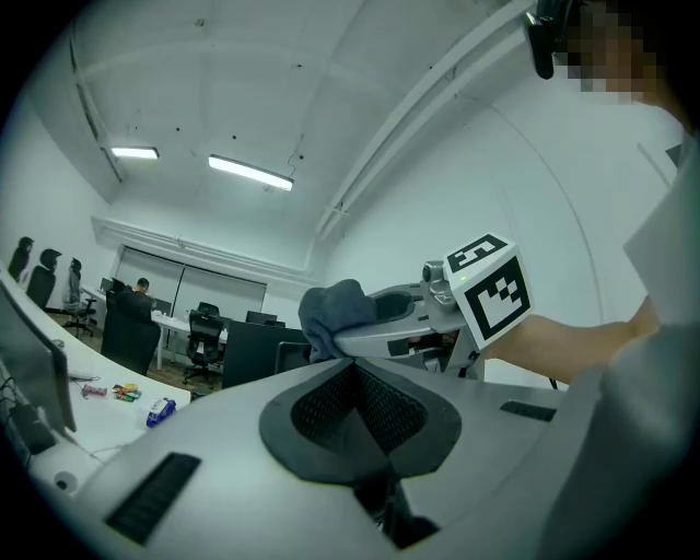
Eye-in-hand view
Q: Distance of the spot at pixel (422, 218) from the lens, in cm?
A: 124.2 cm
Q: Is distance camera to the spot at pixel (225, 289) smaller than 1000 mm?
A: No
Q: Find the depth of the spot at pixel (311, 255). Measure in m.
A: 2.871 m
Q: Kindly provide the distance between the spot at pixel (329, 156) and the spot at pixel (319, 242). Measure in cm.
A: 163.0 cm
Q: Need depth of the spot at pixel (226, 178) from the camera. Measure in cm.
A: 224.3 cm
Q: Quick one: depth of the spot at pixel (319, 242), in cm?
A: 327.7 cm
